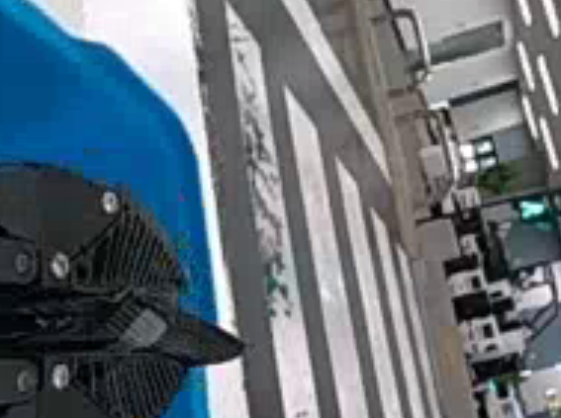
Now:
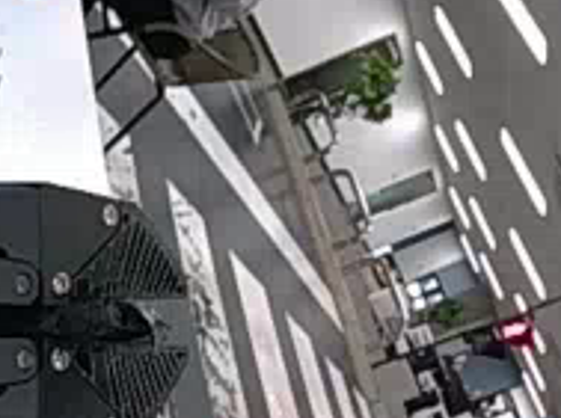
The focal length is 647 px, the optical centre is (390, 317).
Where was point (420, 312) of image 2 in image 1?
[470, 175]
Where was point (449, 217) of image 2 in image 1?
[513, 76]
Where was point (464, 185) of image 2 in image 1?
[534, 41]
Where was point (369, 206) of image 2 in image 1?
[430, 54]
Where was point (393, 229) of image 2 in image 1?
[452, 83]
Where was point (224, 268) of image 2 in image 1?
[277, 103]
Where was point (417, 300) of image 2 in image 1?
[468, 162]
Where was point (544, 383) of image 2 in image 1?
out of view
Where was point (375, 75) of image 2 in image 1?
out of view
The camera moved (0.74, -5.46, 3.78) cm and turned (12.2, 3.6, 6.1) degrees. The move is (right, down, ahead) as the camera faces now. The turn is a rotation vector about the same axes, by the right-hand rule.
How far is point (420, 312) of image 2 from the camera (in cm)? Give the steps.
Match in image 1: (470, 175)
Lens distortion: small
Without the rotation = (470, 175) rotated by (-12.2, -3.6, -6.1) degrees = (420, 310)
Disparity in y = 310 − 312 = -2 px, too small to triangulate
Depth ≈ 794.3 cm
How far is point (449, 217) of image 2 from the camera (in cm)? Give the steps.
Match in image 1: (513, 76)
Lens distortion: small
Without the rotation = (513, 76) rotated by (-12.2, -3.6, -6.1) degrees = (448, 216)
Disparity in x = 448 − 449 = -1 px, too small to triangulate
Depth ≈ 769.9 cm
